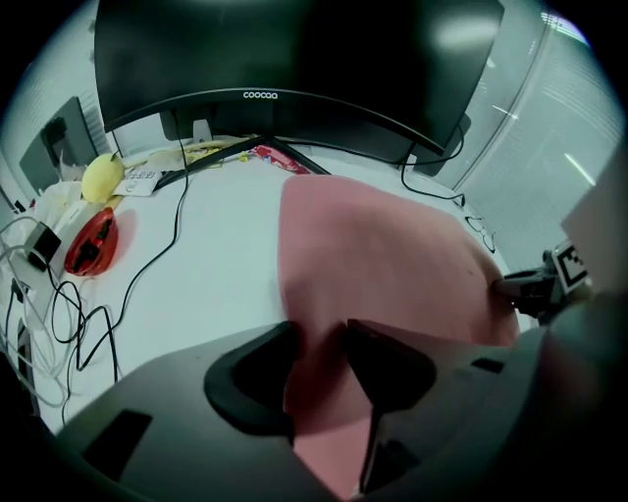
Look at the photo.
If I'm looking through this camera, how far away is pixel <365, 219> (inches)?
About 7.5 in from the camera.
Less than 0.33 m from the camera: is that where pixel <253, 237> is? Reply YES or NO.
YES.
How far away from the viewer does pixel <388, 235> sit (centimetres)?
Its depth is about 18.6 cm.
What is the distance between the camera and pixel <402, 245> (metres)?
0.185 m, roughly.
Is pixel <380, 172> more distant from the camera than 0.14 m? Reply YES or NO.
YES.
